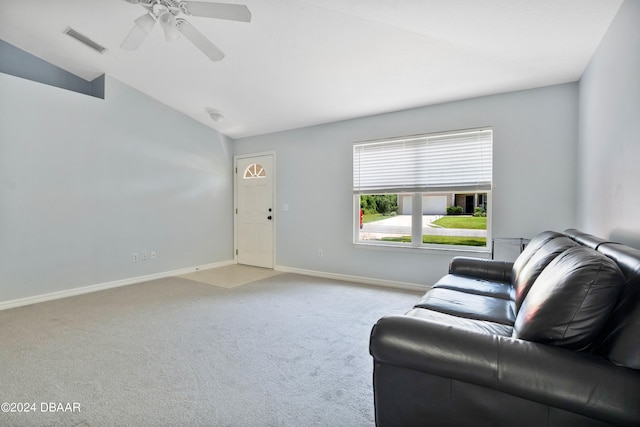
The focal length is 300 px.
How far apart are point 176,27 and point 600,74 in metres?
3.35

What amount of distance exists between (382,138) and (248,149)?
253cm

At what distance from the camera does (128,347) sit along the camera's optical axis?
2246 millimetres

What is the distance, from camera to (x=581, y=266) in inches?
42.8

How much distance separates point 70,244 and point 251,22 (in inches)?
130

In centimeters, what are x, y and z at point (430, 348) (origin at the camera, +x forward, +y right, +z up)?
(112, 41, -51)

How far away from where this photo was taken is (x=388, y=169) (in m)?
4.04

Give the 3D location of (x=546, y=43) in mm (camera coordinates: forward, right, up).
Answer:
(2375, 1805, 1355)

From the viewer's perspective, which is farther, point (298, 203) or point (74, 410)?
point (298, 203)

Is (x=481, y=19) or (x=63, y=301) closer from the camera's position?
(x=481, y=19)

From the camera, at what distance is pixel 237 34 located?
2.79 m

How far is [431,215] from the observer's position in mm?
3840

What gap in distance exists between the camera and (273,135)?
506 centimetres

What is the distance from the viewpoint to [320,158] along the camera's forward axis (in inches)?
180

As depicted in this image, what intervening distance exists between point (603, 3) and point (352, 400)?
2.91 meters

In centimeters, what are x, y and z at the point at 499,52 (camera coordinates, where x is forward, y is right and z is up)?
(256, 154, 138)

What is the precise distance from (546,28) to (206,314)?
373 centimetres

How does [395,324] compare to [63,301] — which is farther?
[63,301]

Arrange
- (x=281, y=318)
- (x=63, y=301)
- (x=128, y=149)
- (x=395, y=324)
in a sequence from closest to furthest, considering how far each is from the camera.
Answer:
(x=395, y=324), (x=281, y=318), (x=63, y=301), (x=128, y=149)

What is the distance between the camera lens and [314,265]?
468 cm

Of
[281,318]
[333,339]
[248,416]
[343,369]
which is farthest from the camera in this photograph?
[281,318]

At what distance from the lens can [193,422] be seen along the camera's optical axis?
147cm

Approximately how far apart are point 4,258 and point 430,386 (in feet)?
13.9
